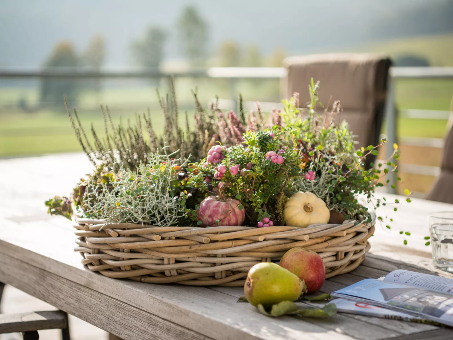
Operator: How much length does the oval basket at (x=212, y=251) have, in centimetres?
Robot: Roughly 45.3 centimetres.
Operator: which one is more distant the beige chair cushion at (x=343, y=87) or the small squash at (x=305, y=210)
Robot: The beige chair cushion is the more distant one.
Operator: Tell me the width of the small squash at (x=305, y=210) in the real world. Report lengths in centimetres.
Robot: Somewhere near 7.3 centimetres.
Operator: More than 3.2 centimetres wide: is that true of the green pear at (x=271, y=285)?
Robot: Yes
